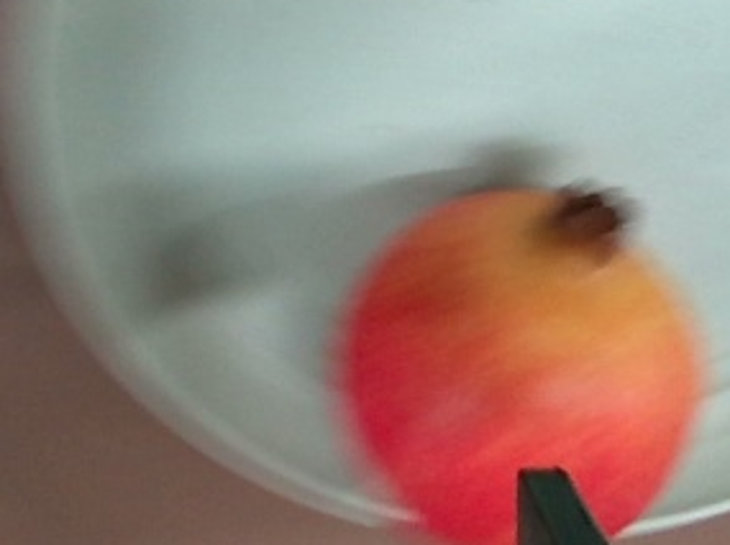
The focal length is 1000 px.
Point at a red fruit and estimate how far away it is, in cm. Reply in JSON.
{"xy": [516, 341], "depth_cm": 19.7}
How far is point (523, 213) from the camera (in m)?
0.217
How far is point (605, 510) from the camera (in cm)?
19.9
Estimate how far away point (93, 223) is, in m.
0.242
